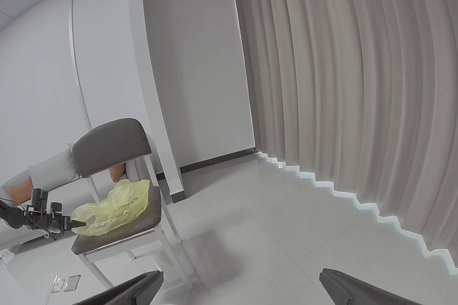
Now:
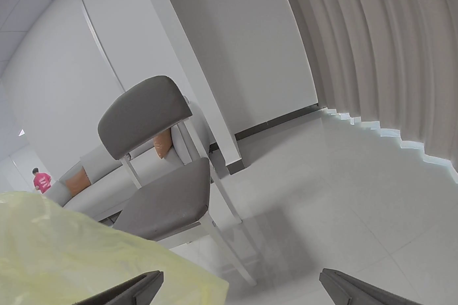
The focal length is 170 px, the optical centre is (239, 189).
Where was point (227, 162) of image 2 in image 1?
[171, 192]
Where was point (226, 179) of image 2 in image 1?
[170, 206]
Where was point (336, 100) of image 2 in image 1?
[268, 146]
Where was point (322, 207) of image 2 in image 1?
[245, 231]
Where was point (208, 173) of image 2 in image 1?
[159, 197]
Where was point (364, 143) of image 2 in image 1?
[285, 182]
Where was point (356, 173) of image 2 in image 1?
[274, 205]
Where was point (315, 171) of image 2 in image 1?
[243, 203]
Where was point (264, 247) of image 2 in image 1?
[199, 260]
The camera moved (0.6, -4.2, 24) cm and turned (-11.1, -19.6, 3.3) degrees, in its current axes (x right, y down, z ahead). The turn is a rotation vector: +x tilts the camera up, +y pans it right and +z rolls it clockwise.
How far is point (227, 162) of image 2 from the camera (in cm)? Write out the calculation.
In image 1: (171, 192)
Lens distortion: small
With the camera's turn undone = (171, 192) rotated by (11.1, 19.6, -3.3) degrees = (231, 162)
Disparity in x = 231 - 227 = 4 px, too small to triangulate
Estimated depth ≈ 136.3 cm
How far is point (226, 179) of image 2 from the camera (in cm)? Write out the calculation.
In image 1: (170, 206)
Lens distortion: small
With the camera's turn undone = (170, 206) rotated by (11.1, 19.6, -3.3) degrees = (232, 175)
Disparity in x = 232 - 226 = 6 px, too small to triangulate
Estimated depth ≈ 136.1 cm
